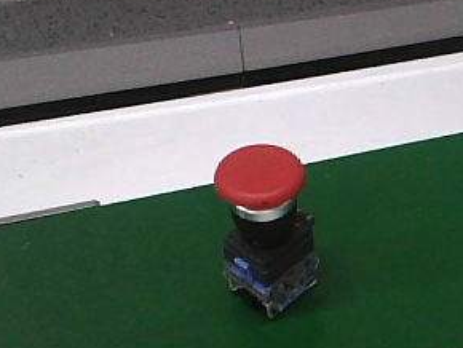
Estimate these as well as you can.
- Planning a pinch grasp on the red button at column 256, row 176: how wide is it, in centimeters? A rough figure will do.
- about 4 cm
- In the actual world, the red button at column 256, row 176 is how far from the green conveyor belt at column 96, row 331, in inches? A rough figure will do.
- about 5 in
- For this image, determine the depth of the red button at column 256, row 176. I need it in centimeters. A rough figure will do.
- about 32 cm
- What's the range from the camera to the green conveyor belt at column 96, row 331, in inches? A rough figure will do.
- about 15 in
